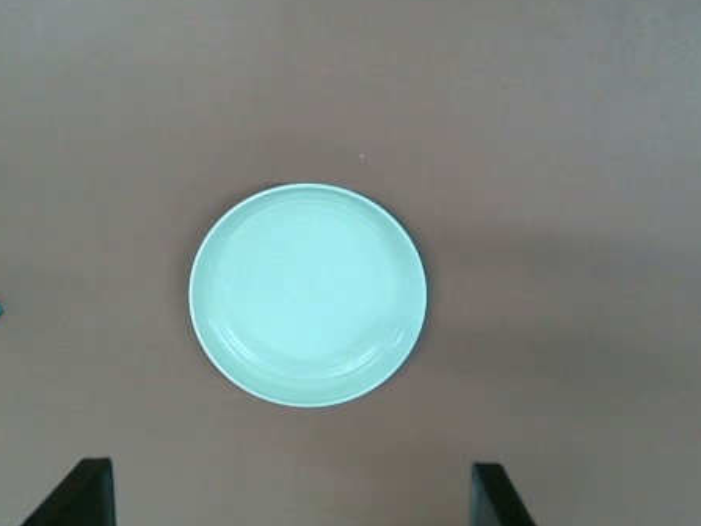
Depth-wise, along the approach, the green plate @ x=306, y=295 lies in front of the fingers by 36.8cm.
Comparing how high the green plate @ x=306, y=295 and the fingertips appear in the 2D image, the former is higher.
